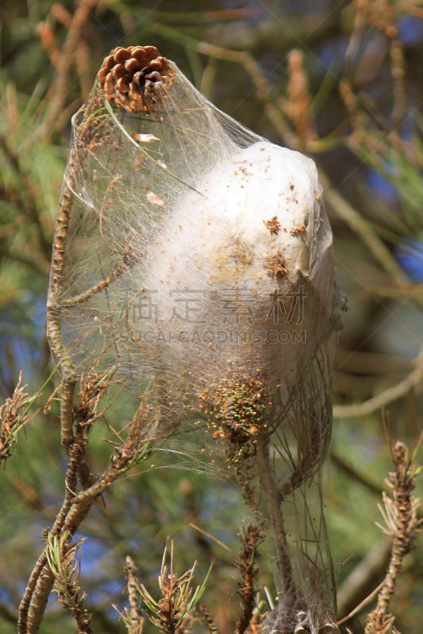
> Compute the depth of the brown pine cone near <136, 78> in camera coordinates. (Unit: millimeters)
682 mm, roughly.
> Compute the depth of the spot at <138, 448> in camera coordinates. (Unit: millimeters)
671 mm, roughly.
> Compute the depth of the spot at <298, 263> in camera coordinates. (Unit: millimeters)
684 mm, roughly.
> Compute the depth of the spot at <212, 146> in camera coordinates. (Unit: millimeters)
734 mm, roughly.
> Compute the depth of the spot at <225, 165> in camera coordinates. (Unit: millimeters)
724 mm, roughly.
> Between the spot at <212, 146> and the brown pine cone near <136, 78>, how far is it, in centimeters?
Roughly 7.6 cm in a straight line.
